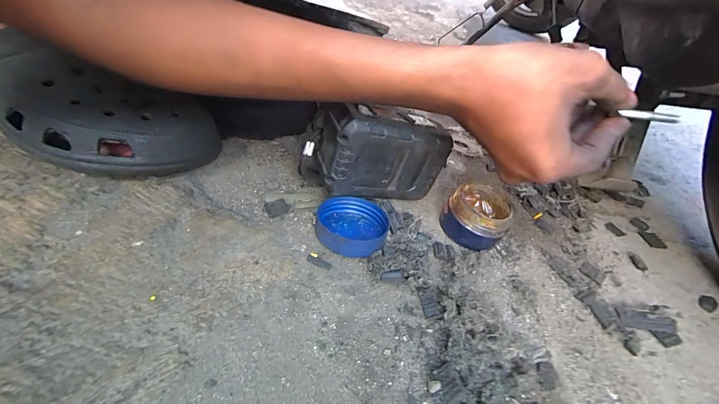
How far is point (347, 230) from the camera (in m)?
0.259
